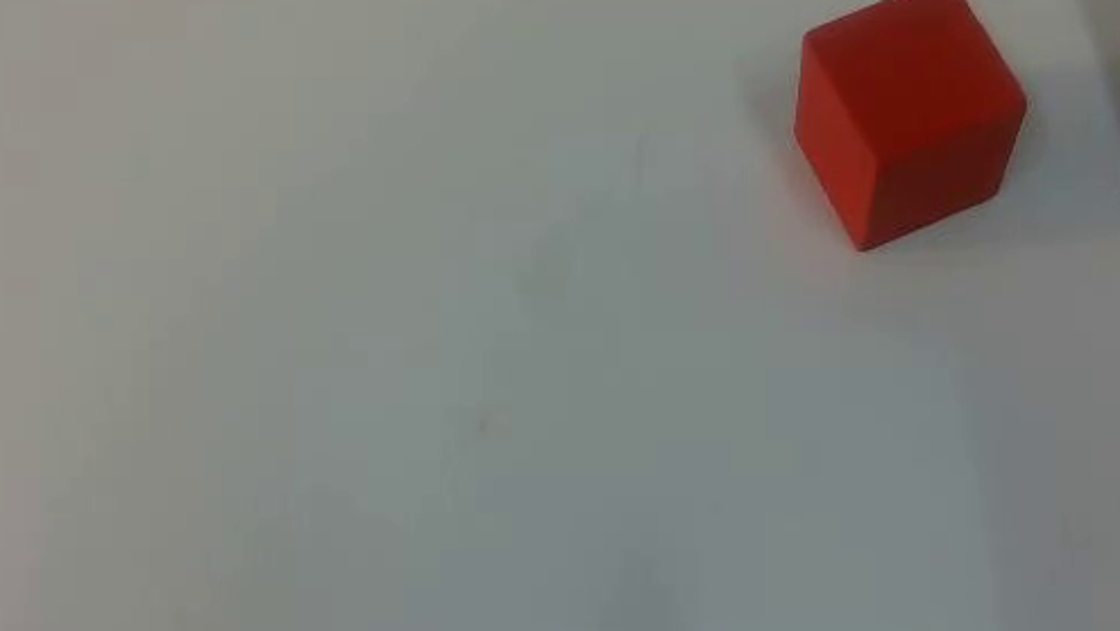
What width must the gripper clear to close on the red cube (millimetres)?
around 64 mm

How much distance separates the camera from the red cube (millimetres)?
around 392 mm

